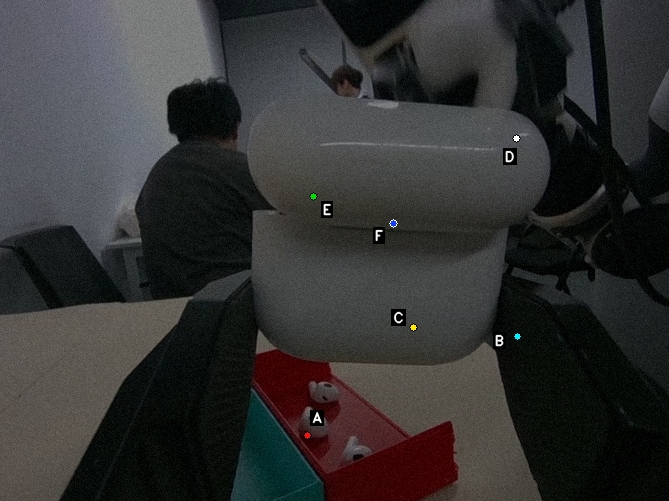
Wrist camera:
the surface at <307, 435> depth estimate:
28.8 centimeters
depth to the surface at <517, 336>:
8.3 centimeters
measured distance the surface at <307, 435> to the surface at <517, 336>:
23.6 centimeters
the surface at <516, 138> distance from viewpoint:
7.5 centimeters
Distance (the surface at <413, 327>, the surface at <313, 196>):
3.2 centimeters
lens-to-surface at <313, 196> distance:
7.5 centimeters
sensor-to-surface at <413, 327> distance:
8.5 centimeters
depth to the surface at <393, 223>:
7.9 centimeters
